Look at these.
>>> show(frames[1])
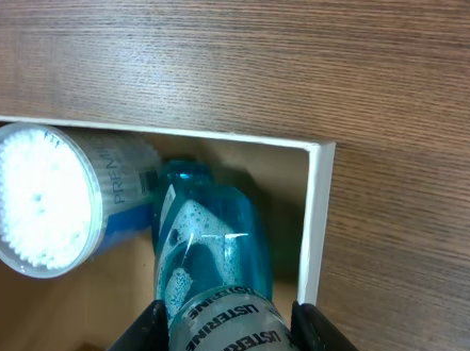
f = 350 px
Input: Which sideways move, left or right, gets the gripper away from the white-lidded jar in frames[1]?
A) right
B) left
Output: A)
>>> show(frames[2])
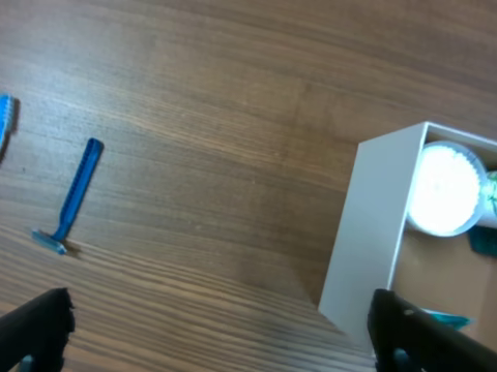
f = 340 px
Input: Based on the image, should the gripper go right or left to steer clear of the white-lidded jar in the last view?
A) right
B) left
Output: B)
